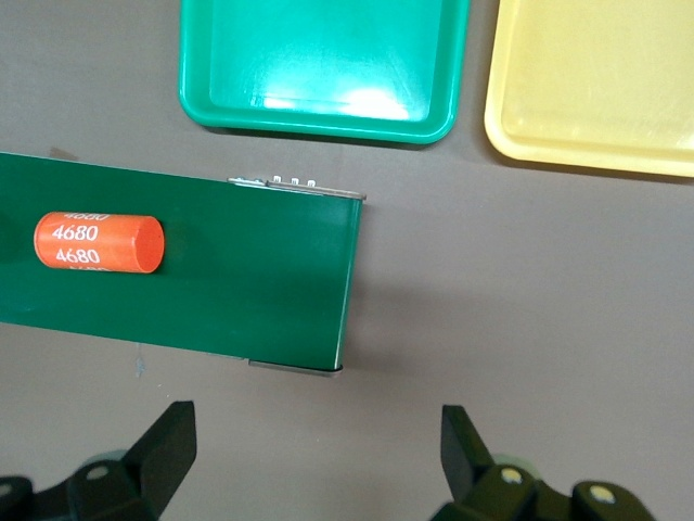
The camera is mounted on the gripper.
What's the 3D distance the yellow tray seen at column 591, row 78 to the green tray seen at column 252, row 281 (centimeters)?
about 35.6 centimeters
